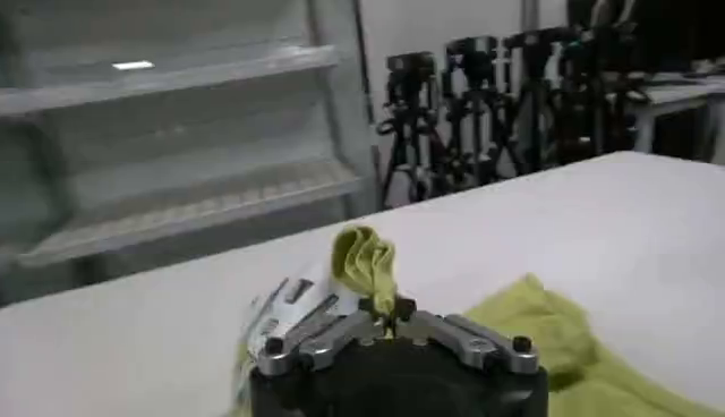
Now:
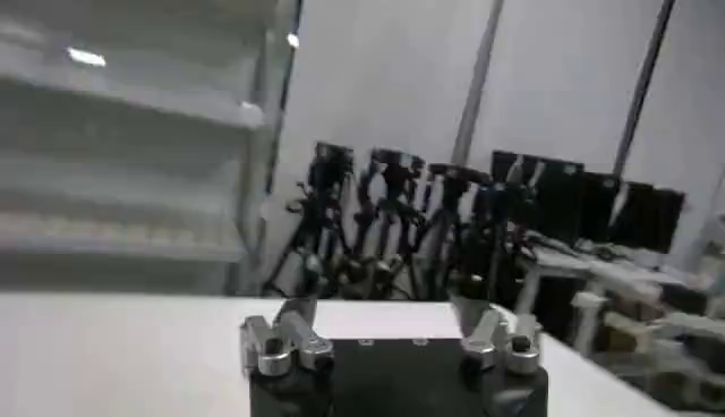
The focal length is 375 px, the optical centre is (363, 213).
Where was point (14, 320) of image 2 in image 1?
[257, 263]
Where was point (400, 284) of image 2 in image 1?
[502, 170]
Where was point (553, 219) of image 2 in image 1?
[658, 50]
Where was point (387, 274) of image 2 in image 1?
[490, 163]
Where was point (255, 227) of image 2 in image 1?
[368, 154]
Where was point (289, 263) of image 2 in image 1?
[395, 181]
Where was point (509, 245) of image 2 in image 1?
[611, 96]
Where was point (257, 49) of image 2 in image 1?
out of view
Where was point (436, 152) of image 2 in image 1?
[504, 22]
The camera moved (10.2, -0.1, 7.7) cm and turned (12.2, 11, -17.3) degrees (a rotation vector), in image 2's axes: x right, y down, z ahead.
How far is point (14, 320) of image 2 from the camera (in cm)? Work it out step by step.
In image 1: (257, 263)
Lens distortion: small
Without the rotation = (257, 263) rotated by (-12.2, -11, 17.3) degrees = (143, 304)
Disparity in x = 143 - 14 = 129 px
Pixels from centre = 143 - 363 = -220 px
Depth = (focal length · move right - pixels from centre · move ahead) / disparity = (375 · 10.2 - (-220) · 7.7) / 129 = (3825 - (-1694)) / 129 = 5519 / 129 = 42.8 cm
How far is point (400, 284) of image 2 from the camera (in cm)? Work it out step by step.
In image 1: (502, 170)
Lens distortion: small
Without the rotation = (502, 170) rotated by (-12.2, -11, 17.3) degrees = (421, 280)
Disparity in x = 421 - 400 = 21 px
Pixels from centre = 421 - 363 = 58 px
Depth = (focal length · move right - pixels from centre · move ahead) / disparity = (375 · 10.2 - 58 · 7.7) / 21 = (3825 - 446.6) / 21 = 3378.4 / 21 = 160.9 cm
